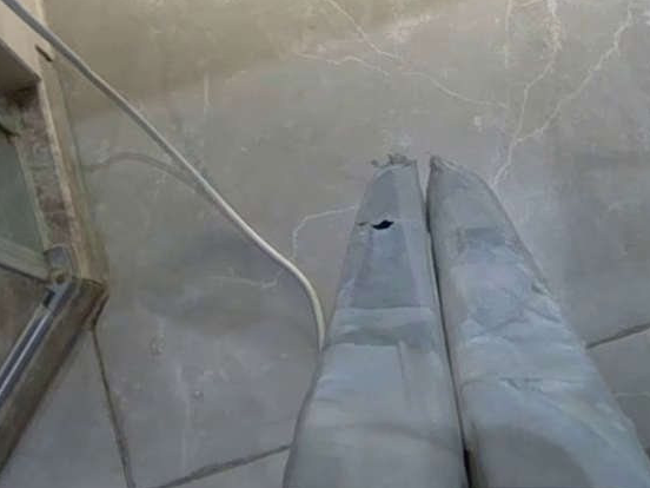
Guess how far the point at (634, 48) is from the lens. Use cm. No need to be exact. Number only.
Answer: 64
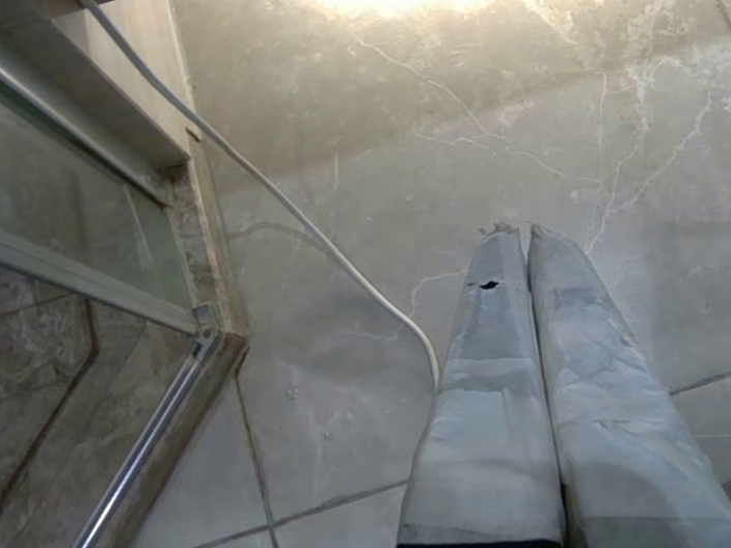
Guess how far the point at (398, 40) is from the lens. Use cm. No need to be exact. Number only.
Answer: 69
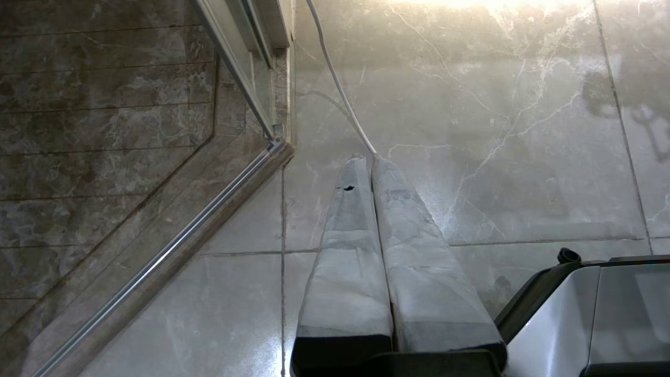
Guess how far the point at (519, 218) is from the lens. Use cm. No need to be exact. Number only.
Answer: 60
